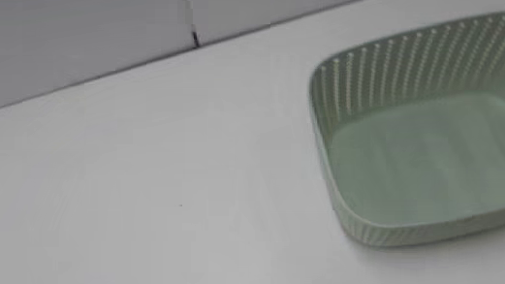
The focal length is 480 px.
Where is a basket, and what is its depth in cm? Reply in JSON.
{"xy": [448, 123], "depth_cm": 44.0}
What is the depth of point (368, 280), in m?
0.385
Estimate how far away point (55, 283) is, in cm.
38.7
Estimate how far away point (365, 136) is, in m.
0.436
